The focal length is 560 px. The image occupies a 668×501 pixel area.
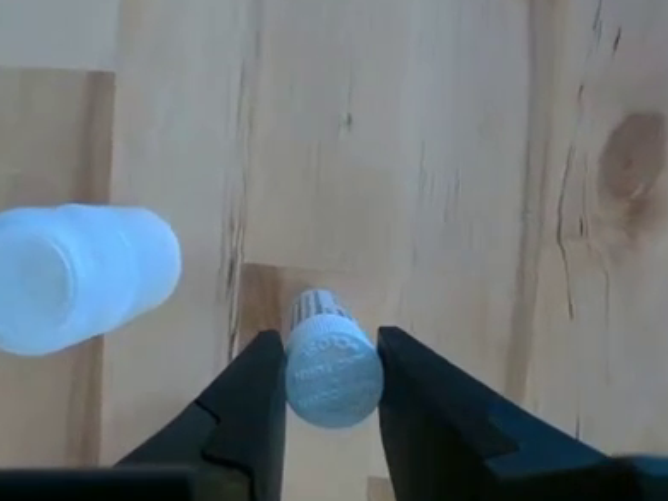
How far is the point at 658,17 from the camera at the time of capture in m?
0.16

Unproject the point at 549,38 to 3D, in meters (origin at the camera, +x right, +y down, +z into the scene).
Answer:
(0.060, -0.060, 0.163)

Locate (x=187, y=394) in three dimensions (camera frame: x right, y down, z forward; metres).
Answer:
(-0.047, 0.046, 0.171)

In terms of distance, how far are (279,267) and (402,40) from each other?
0.08 metres

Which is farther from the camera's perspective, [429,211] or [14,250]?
[429,211]

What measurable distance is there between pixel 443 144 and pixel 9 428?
0.545ft

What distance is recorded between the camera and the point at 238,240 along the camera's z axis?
167mm

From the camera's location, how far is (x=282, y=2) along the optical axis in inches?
6.40

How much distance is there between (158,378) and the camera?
171 millimetres

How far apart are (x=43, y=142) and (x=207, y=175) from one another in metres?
0.05

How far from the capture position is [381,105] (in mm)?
164

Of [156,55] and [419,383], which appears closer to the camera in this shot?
[419,383]

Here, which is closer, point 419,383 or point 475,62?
point 419,383

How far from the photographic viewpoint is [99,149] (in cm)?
16.6

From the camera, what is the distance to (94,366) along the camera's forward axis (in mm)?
171

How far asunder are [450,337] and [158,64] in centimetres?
12.1

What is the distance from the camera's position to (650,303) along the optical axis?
168 mm
